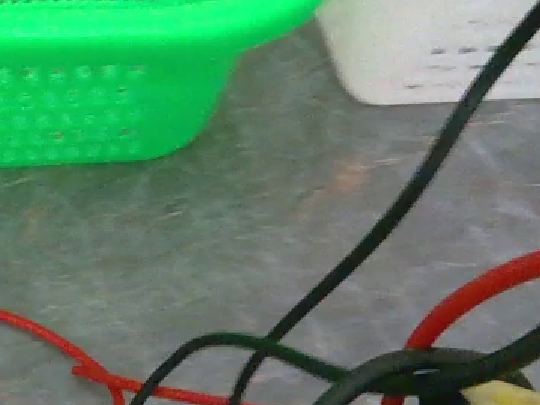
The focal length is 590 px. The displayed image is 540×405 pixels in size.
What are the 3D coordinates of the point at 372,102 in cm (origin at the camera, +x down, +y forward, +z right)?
(-4.3, 26.3, 4.4)

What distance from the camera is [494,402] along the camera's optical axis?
0.275ft

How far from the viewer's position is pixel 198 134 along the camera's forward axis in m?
0.231

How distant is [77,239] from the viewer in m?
0.205

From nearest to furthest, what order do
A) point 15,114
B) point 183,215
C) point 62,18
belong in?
point 62,18 → point 15,114 → point 183,215

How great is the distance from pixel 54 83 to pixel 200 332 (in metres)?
0.093

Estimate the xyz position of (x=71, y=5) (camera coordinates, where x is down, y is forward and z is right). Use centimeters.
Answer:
(-9.2, 26.2, -9.2)

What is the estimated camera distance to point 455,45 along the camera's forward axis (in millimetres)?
220

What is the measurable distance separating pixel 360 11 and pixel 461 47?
0.039 metres

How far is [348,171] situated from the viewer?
245mm

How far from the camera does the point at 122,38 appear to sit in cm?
13.0

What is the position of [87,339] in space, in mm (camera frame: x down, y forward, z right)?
(45, 186, -59)

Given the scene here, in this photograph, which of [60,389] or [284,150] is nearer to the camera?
[60,389]

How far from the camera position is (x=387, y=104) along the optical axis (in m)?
0.269

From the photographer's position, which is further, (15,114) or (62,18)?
(15,114)

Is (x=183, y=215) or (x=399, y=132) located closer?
(x=183, y=215)

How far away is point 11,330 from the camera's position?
0.600 ft

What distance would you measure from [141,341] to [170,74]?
86mm

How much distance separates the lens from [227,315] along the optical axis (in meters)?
0.201

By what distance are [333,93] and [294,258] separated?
0.087 m

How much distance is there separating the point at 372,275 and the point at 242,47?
0.357ft

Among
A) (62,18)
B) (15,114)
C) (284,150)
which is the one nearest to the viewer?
(62,18)

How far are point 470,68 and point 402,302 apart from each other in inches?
3.60
